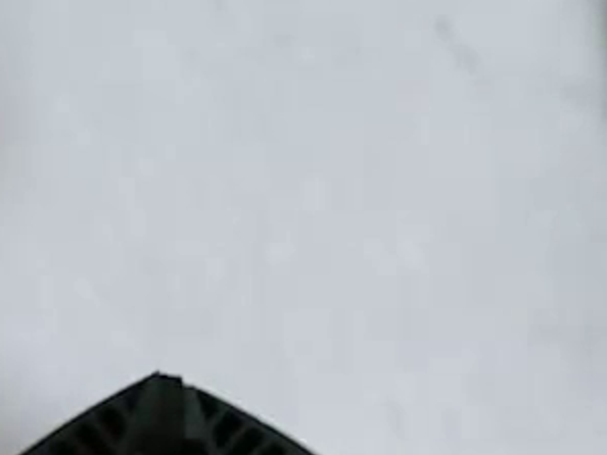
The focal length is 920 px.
* **depth at the point at 432,45:** 0.171 meters
* **the point at 301,274 depth (from camera):** 0.183 meters
* **viewer distance to the point at 469,270:** 0.185 meters
* **Euclidean the point at 546,294–the point at 426,392:** 0.031 meters
* **Euclidean the point at 43,39–the point at 301,274:** 0.066 meters
* **measured depth of the point at 436,76:** 0.173 meters
* **farther item, the point at 426,392 vs the point at 43,39:** the point at 426,392
* **camera range to the point at 546,294:** 0.188 meters
